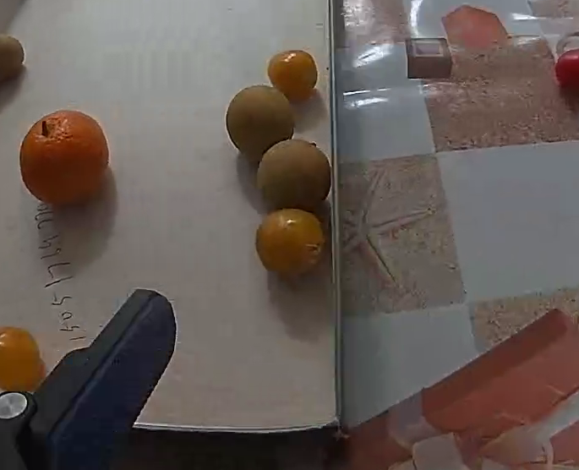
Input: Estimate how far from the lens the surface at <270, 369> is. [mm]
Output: 165 millimetres
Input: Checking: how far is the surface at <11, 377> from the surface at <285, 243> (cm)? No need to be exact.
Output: 11 centimetres
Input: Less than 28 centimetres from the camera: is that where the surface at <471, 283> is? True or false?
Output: true
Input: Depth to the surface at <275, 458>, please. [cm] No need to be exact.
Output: 15 centimetres
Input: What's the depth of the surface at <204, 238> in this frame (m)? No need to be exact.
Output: 0.19 metres
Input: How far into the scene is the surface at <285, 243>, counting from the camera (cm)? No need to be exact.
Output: 16 centimetres
